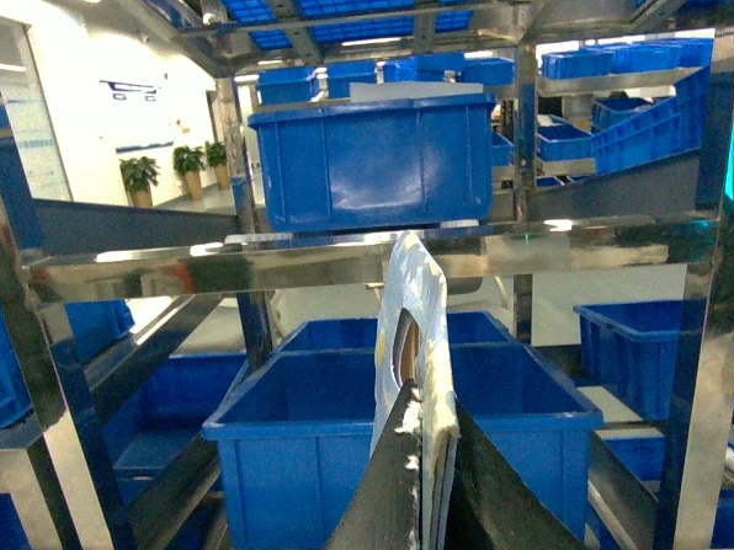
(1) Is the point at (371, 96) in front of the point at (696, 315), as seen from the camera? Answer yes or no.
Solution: no
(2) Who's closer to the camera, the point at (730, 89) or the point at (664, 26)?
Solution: the point at (730, 89)
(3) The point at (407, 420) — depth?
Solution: 3.1 inches
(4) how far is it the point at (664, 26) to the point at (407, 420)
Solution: 45.1 inches
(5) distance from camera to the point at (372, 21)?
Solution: 34.8 inches
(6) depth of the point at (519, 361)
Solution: 33.5 inches
